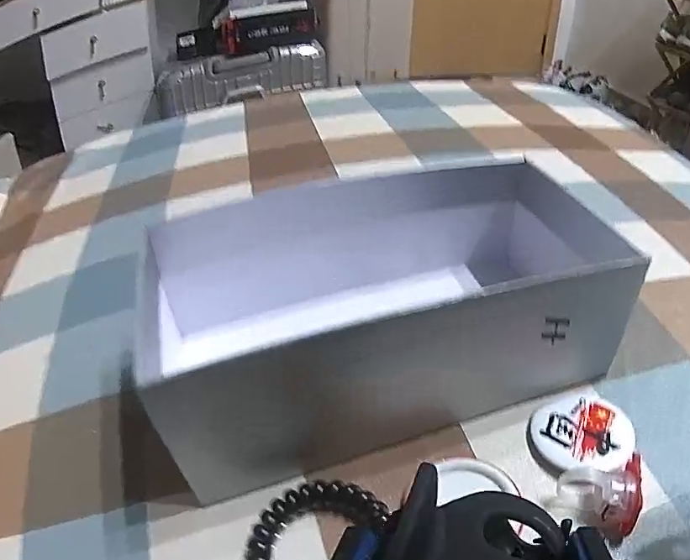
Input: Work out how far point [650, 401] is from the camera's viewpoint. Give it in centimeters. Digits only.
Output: 19.3
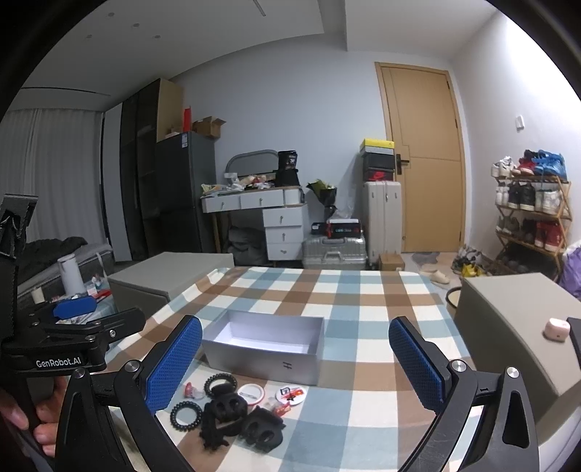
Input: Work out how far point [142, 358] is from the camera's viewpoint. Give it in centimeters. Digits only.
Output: 32.3
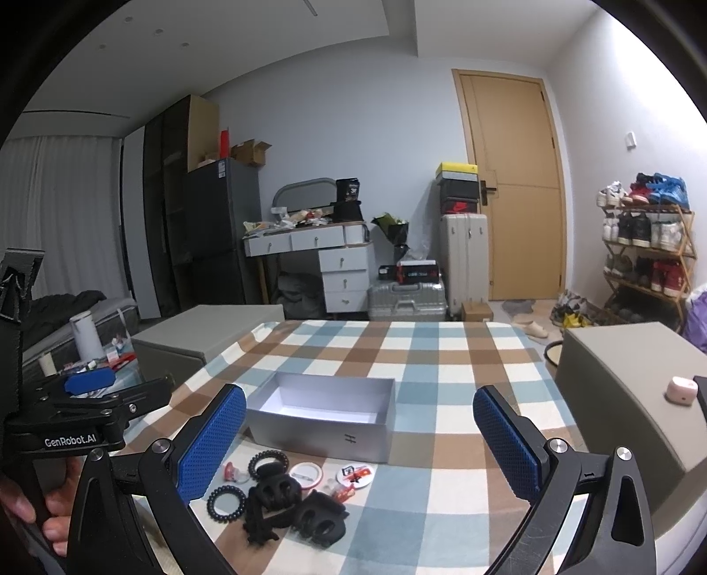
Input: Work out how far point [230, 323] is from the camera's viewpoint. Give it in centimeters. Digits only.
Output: 69.8
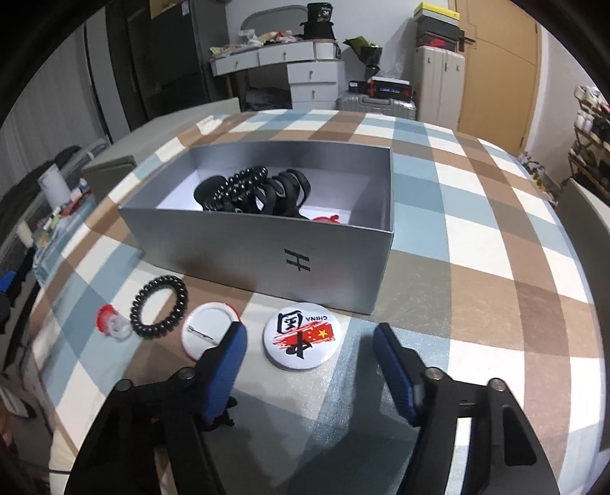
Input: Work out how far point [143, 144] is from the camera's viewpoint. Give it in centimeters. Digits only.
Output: 32.5
